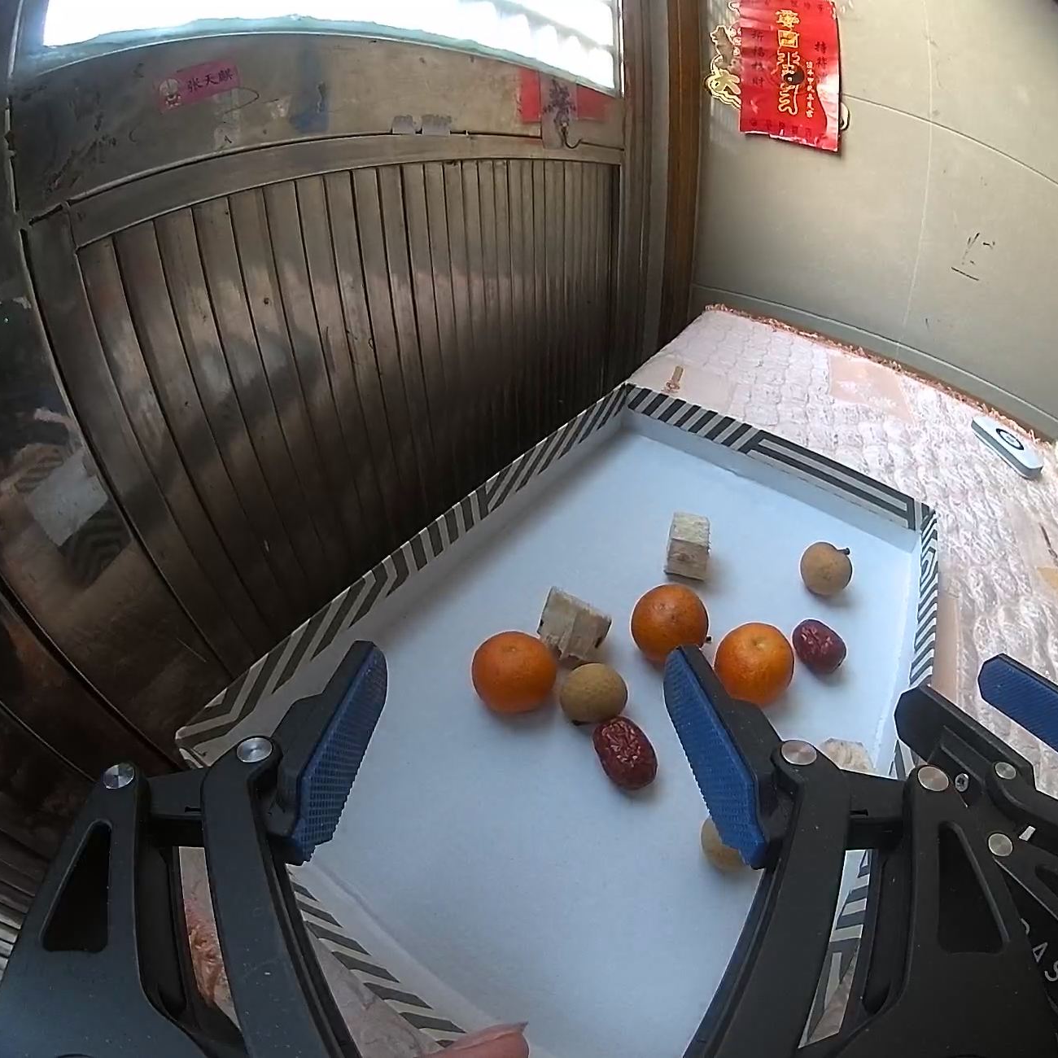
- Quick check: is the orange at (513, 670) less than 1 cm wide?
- No
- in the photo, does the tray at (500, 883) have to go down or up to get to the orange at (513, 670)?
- Up
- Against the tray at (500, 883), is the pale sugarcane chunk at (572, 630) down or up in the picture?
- Up
